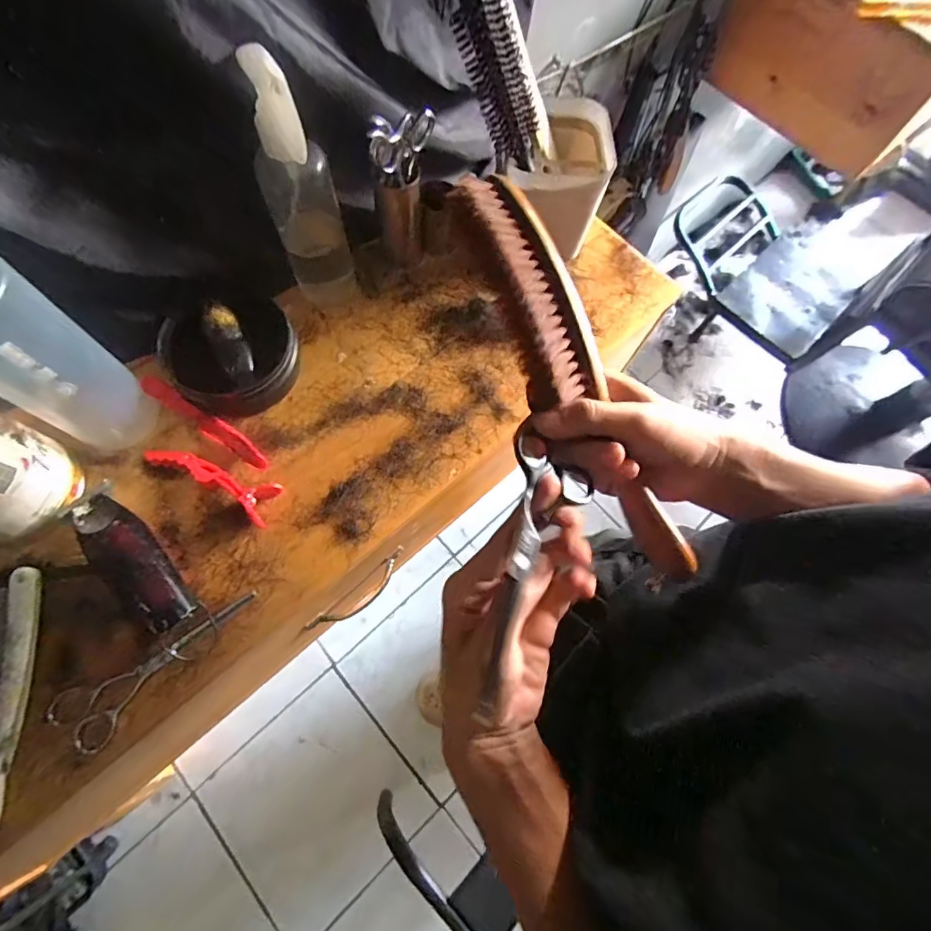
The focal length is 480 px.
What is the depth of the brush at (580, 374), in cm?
27.9
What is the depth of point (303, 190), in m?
0.330
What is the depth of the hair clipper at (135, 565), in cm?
34.0
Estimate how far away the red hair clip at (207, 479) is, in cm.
37.2
